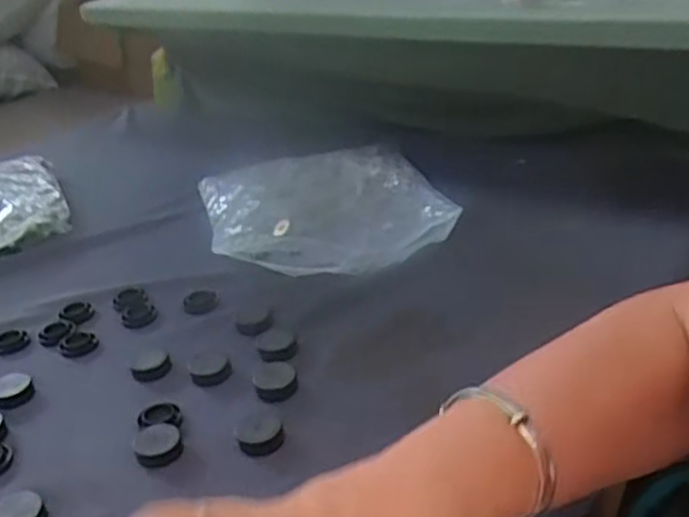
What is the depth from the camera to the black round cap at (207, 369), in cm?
61.0
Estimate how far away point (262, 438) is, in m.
0.53
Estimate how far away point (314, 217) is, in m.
0.80
